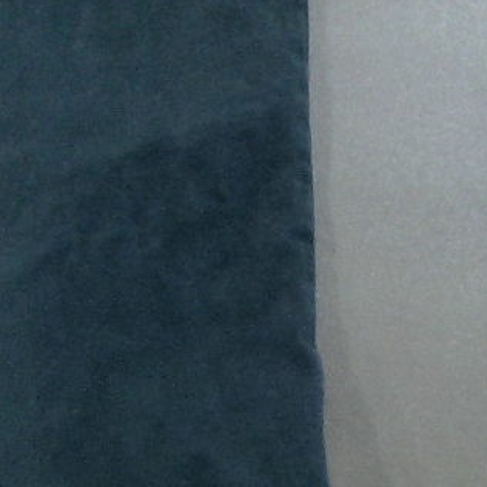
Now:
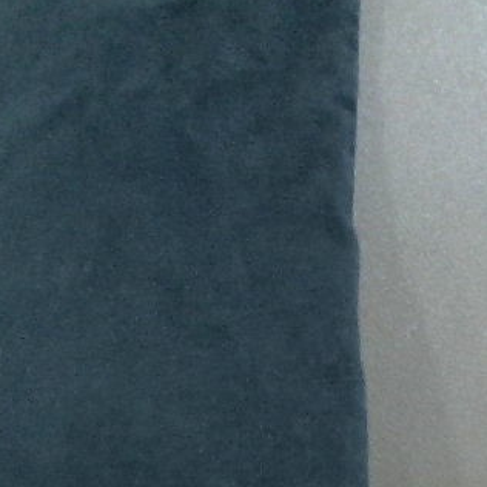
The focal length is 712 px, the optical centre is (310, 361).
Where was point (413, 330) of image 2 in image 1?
[383, 439]
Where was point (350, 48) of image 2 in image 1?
[304, 180]
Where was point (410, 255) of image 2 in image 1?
[375, 368]
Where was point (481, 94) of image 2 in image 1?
[428, 212]
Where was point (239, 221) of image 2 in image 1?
[214, 350]
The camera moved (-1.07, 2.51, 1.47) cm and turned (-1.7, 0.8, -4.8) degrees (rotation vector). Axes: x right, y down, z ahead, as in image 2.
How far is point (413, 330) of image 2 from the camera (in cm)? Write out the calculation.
Match in image 1: (383, 439)
Lens distortion: small
Corrected for the turn = (383, 439) rotated by (1.7, -0.8, 4.8) degrees = (367, 423)
Disparity in y = 423 - 330 = 93 px
Pixels from centre = 423 - 361 = 62 px
Depth = (focal length * move down - pixels from centre * move ahead) / disparity = (712 * 2.51 - 62 * 1.47) / 93 = (1787.12 - 91.14) / 93 = 1695.98 / 93 = 18.2 cm
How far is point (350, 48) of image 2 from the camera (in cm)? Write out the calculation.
Match in image 1: (304, 180)
Lens distortion: small
Corrected for the turn = (304, 180) rotated by (1.7, -0.8, 4.8) degrees = (310, 157)
Disparity in y = 157 - 48 = 109 px
Pixels from centre = 157 - 361 = -204 px
Depth = (focal length * move down - pixels from centre * move ahead) / disparity = (712 * 2.51 - (-204) * 1.47) / 109 = (1787.12 - (-299.88)) / 109 = 2087 / 109 = 19.1 cm
